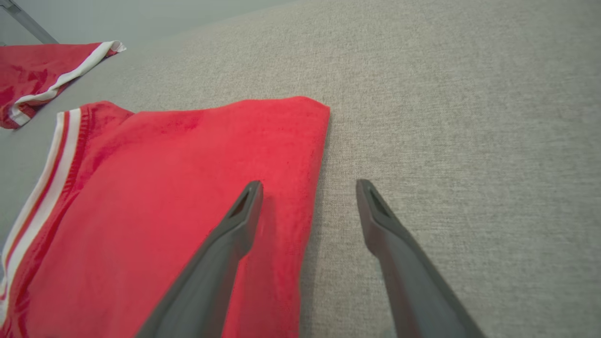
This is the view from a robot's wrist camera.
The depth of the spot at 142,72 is 30.7 cm.
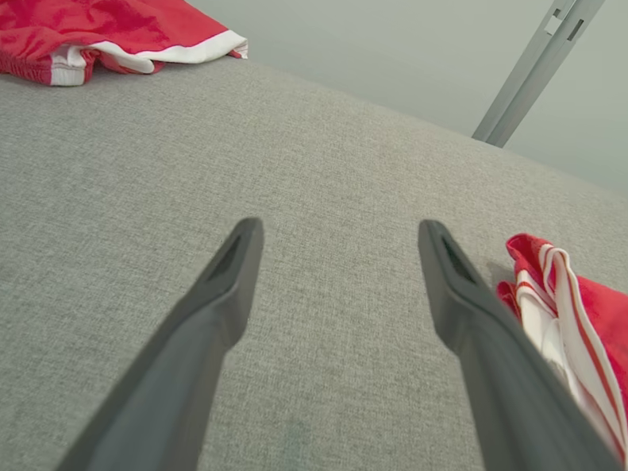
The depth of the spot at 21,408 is 14.4 cm.
